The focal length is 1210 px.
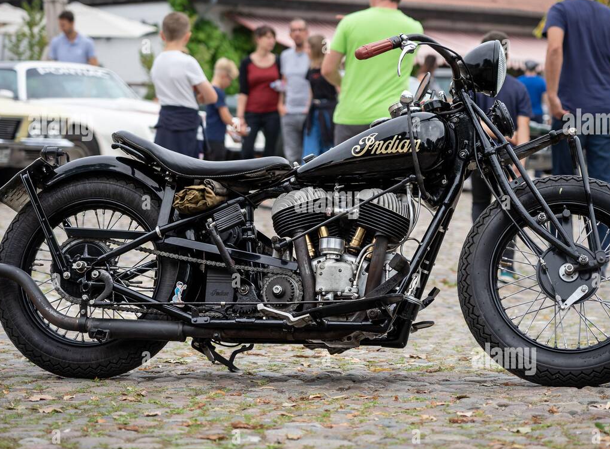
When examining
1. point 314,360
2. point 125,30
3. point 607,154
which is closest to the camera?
point 314,360

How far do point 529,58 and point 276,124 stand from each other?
15999 mm

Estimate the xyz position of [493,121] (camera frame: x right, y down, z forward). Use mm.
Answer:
(801, -436, 5110)

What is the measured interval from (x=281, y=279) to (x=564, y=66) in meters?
3.79

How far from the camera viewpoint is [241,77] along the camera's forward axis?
1369 centimetres

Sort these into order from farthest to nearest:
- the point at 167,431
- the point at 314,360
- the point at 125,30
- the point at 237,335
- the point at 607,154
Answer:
1. the point at 125,30
2. the point at 607,154
3. the point at 314,360
4. the point at 237,335
5. the point at 167,431

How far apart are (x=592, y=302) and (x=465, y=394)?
140cm

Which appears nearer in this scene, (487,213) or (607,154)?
(487,213)

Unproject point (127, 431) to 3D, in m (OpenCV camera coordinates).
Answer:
(-0.63, 0.73, 4.29)

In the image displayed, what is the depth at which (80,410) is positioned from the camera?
4.65m

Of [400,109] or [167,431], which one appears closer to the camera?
[167,431]

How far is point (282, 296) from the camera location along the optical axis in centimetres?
504

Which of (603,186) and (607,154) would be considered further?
(607,154)

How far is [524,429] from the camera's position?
4279mm

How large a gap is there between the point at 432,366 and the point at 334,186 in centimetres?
117

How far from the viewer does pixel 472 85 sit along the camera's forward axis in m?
5.07

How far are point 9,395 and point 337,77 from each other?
4277 millimetres

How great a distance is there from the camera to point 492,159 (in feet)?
16.5

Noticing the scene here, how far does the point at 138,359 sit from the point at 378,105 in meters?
3.73

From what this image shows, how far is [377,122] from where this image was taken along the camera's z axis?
5.13 m

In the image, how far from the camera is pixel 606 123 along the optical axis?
25.9 ft

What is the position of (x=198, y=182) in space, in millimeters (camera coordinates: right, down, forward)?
(-455, -178, 5163)

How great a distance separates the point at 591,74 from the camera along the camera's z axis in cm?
803
